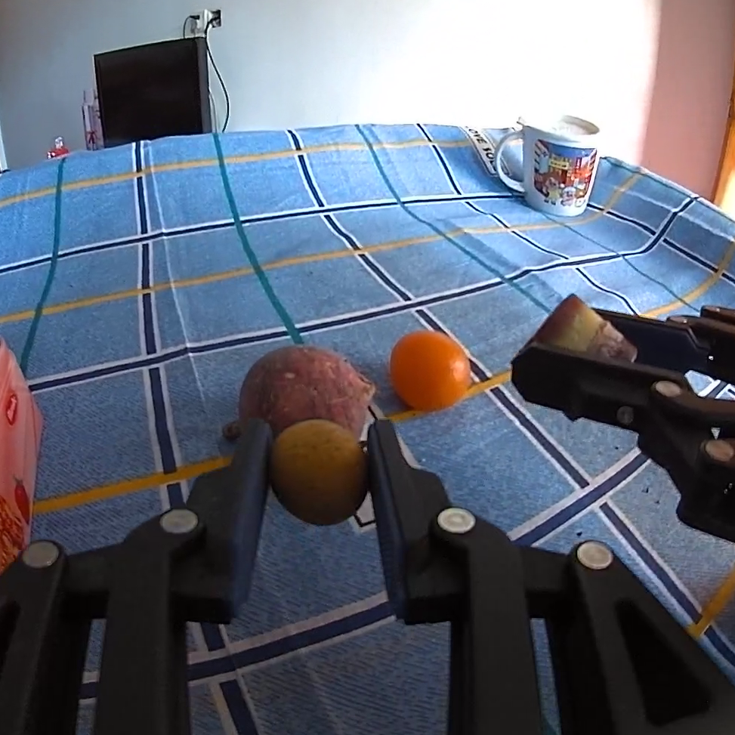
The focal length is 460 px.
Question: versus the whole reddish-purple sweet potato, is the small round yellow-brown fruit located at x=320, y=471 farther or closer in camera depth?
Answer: closer

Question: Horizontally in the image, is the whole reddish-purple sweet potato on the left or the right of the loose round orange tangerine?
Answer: left

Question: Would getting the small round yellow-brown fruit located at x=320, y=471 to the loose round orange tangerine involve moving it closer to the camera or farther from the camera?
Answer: farther

